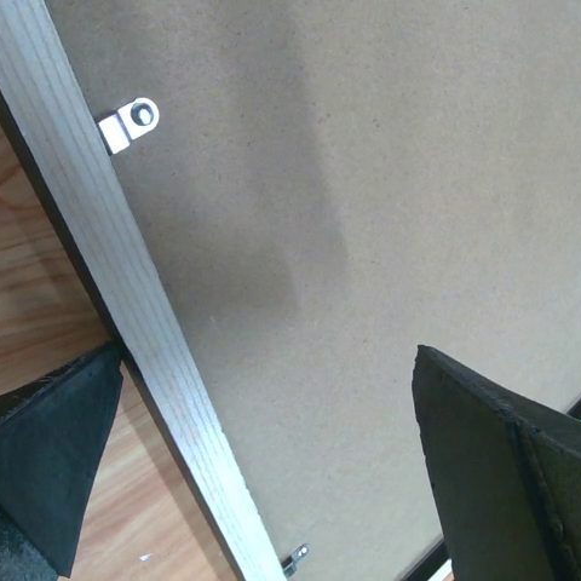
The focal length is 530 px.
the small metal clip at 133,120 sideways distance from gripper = 3.0 centimetres to the left
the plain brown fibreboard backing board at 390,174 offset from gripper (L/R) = 4.4 centimetres to the right
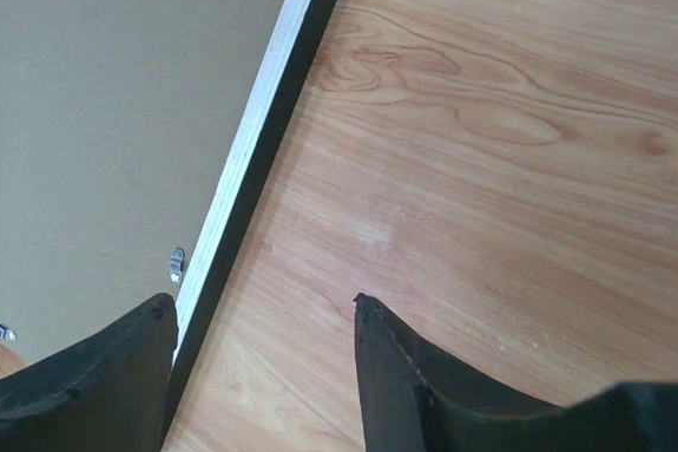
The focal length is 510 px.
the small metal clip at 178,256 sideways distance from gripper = 5.7 centimetres to the left
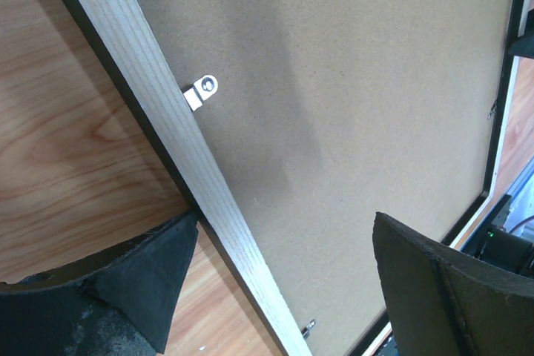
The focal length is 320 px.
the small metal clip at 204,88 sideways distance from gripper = 3.1 centimetres to the left
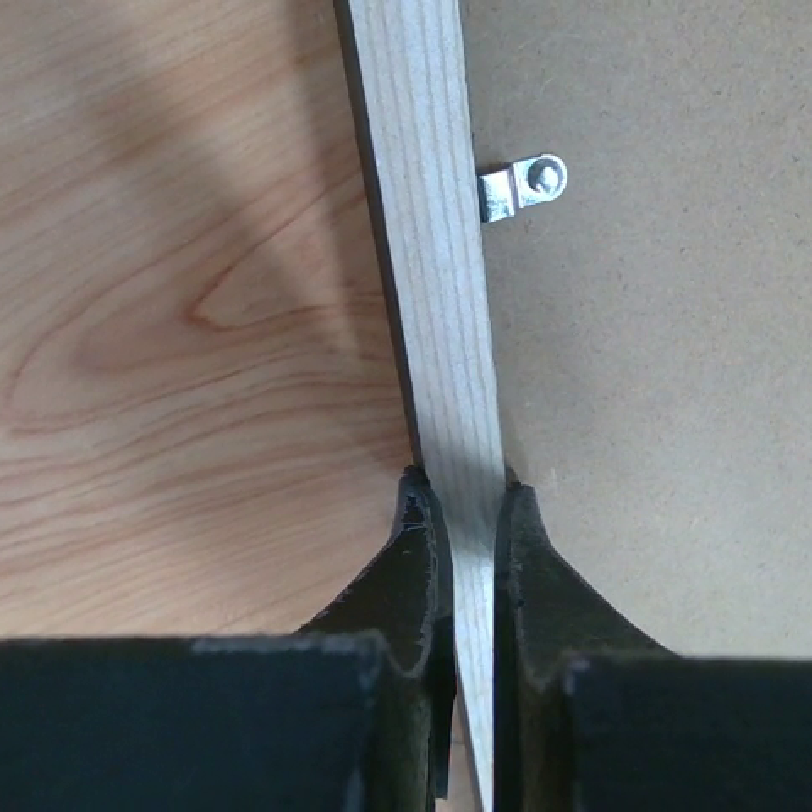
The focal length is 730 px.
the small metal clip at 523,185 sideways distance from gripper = 0.8 centimetres to the right
